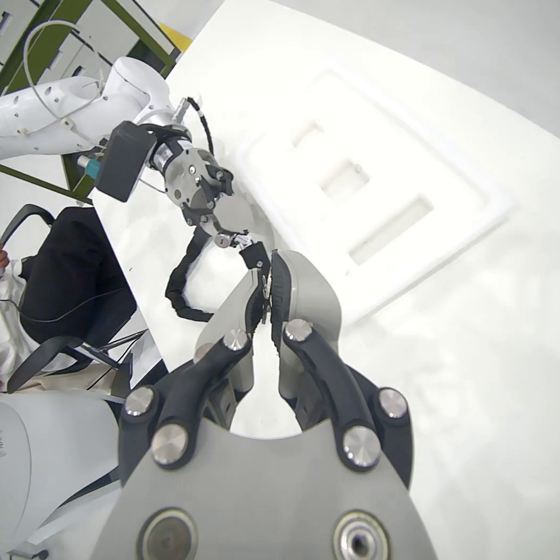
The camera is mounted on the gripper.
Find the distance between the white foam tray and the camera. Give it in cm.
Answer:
31.0 cm
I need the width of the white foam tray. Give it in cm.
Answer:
21.8 cm
